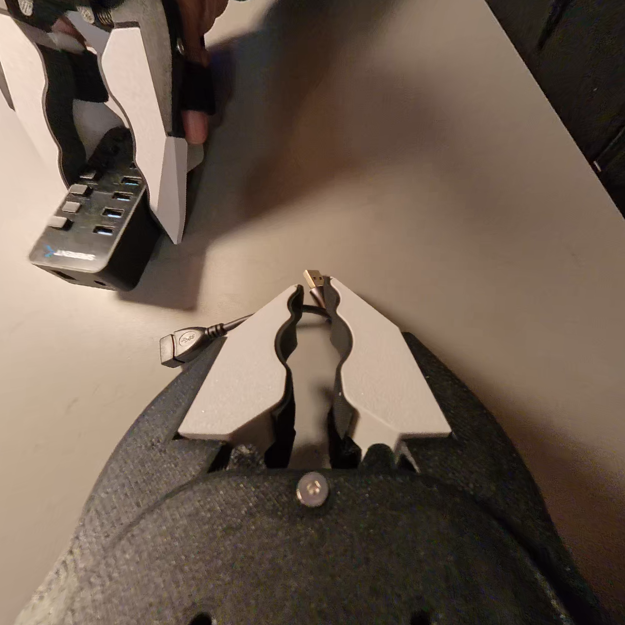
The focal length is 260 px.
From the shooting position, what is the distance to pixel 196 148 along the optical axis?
17.9 cm

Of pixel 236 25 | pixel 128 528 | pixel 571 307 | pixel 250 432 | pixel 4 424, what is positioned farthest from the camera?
pixel 236 25

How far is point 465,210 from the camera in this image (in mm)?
163

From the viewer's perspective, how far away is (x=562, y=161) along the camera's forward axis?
161 mm

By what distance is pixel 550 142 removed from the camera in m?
0.165

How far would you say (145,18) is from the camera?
115 mm

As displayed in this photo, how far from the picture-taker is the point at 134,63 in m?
0.124

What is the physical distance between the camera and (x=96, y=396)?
0.544 ft

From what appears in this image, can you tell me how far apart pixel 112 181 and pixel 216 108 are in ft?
0.337

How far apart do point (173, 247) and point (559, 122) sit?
26.5cm

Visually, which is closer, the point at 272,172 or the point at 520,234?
the point at 520,234

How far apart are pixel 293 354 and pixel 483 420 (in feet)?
0.346

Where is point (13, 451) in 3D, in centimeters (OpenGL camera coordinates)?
(-18.7, -8.7, -16.4)

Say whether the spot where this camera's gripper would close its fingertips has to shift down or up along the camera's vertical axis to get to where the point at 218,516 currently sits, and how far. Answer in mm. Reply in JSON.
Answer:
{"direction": "down", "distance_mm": 52}

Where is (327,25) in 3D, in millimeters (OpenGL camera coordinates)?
(12, 230, -210)

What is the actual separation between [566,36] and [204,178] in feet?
0.805

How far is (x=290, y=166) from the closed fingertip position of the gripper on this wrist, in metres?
0.095

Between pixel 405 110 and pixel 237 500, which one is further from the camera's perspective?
pixel 405 110

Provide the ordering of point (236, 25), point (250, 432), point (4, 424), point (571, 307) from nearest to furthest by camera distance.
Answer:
point (250, 432) < point (571, 307) < point (4, 424) < point (236, 25)

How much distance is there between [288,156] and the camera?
0.616ft

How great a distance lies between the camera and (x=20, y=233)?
202 millimetres

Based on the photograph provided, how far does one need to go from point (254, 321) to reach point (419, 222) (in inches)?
4.92

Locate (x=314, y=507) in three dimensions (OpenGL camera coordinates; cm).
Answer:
(0.0, -3.6, -4.9)

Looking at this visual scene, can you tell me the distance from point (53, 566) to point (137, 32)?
0.277 m

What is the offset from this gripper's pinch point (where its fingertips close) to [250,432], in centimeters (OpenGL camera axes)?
(-1.6, -4.6, 8.7)

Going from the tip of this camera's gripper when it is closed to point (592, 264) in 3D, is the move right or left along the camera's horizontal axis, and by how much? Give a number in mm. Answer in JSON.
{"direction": "right", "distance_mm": 156}
